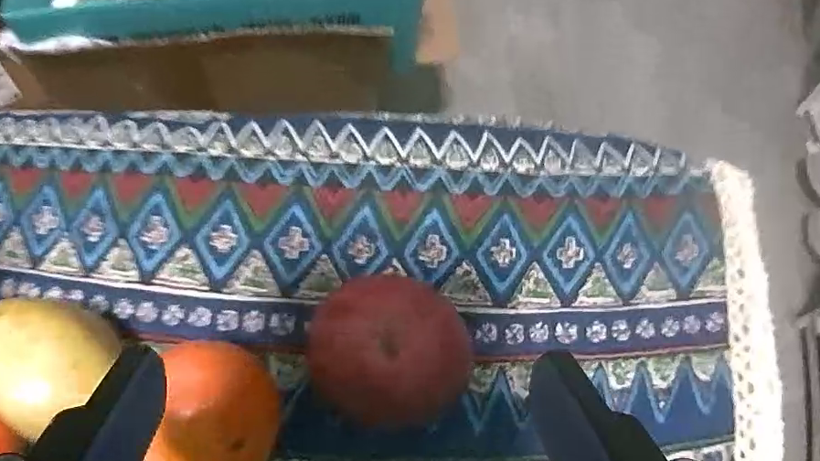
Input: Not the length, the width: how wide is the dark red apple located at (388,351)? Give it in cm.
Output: around 6.7 cm
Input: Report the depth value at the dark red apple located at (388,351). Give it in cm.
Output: around 21.5 cm
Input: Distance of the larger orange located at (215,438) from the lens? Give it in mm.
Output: around 202 mm
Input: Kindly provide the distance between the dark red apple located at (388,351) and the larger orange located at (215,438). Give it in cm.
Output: around 7.6 cm
